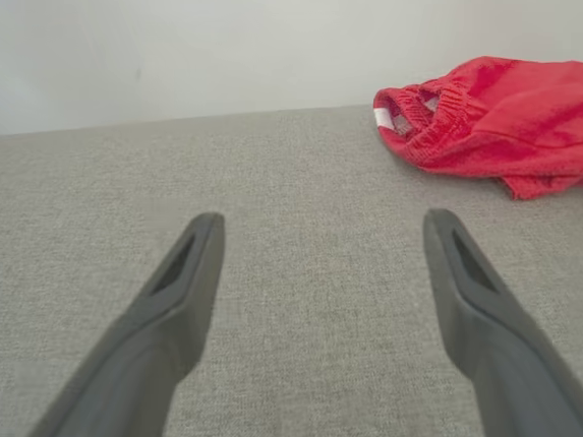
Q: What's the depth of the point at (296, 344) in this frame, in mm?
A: about 214 millimeters
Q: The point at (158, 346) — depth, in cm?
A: about 8.0 centimeters
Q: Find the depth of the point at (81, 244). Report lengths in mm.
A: about 280 millimeters
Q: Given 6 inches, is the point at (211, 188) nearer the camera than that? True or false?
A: false
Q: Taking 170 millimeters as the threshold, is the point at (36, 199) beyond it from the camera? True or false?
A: true
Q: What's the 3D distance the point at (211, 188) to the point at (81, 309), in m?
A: about 0.111 meters
